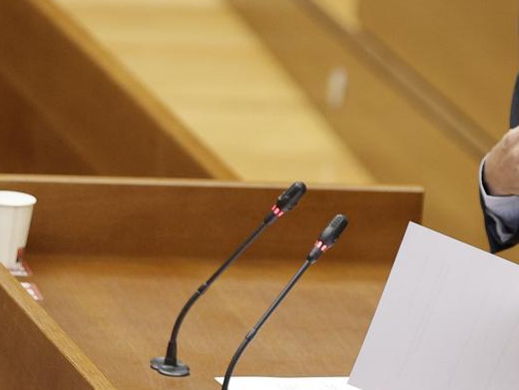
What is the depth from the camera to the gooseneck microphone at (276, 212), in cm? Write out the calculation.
Opposite edges: (291, 183), (166, 376)
Actual size parallel to the image plane: about 25.6 cm
Size in pixels = sqrt((291 - 166)^2 + (376 - 183)^2) = 230 px
Focal length: about 9970 px
Depth = focal length * actual size / size in pixels = 9970 * 25.6 / 230 = 1109.7 cm
